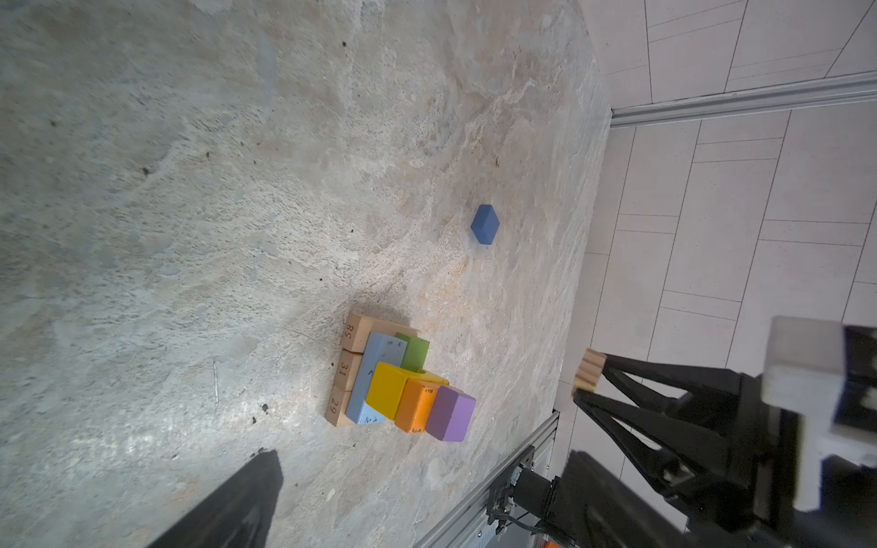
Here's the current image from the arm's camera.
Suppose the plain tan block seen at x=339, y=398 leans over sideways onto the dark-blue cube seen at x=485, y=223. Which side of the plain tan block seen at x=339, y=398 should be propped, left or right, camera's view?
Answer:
right
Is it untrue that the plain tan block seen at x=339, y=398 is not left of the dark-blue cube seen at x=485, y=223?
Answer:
yes
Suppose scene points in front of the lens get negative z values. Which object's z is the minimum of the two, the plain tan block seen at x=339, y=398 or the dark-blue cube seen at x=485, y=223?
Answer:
the dark-blue cube
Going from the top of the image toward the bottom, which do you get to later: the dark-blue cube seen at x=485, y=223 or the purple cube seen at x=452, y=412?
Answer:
the purple cube
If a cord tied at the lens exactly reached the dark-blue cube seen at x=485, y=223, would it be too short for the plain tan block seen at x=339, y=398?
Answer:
no
